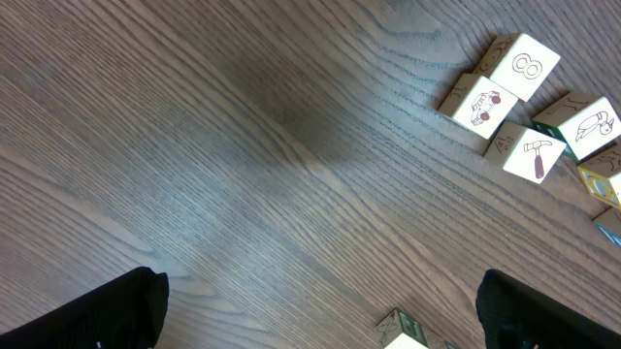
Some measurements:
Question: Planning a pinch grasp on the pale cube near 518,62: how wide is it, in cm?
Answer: 3.8 cm.

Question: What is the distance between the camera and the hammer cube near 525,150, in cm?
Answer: 20.7 cm.

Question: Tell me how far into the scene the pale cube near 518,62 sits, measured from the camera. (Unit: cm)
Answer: 18.8 cm.

